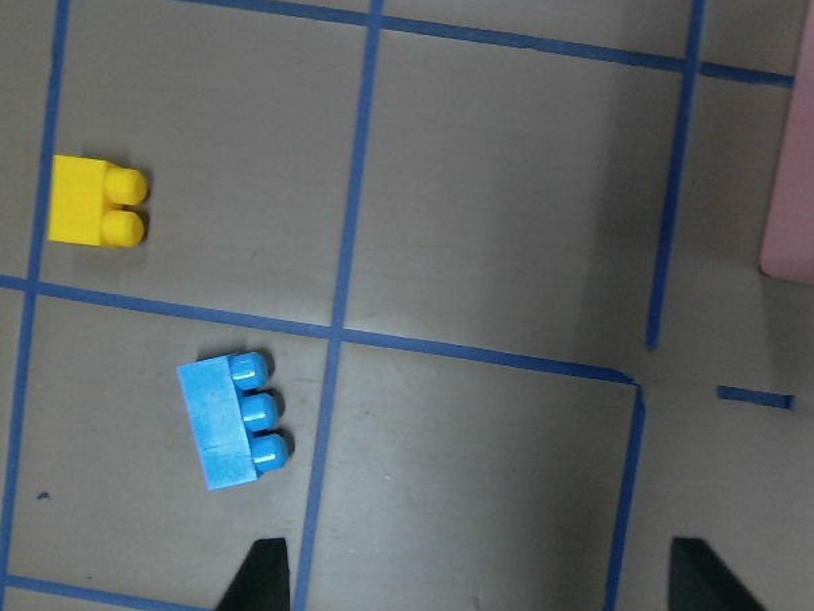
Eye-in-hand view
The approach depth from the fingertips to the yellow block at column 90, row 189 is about 30.7 cm.
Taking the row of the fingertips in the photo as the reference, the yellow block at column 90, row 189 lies above it.
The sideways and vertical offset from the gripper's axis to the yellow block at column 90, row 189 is 26.5 cm to the left and 12.1 cm up.
